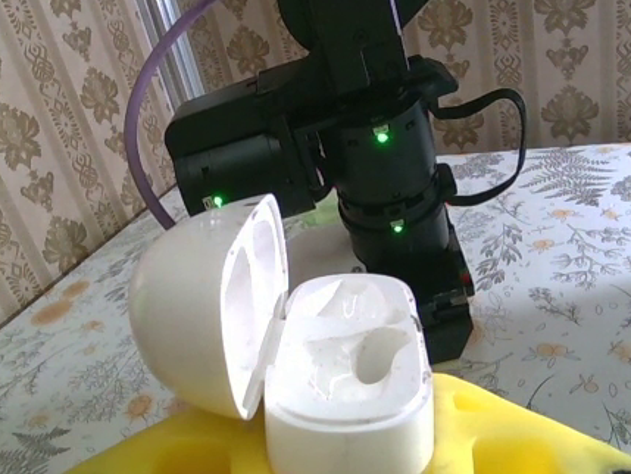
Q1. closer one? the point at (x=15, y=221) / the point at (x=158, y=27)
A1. point at (x=15, y=221)

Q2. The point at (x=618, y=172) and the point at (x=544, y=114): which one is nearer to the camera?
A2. point at (x=618, y=172)

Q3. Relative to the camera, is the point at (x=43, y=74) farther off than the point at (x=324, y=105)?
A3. yes

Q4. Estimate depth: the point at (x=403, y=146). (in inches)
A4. 10.7

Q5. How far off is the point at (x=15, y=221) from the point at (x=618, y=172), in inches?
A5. 25.2

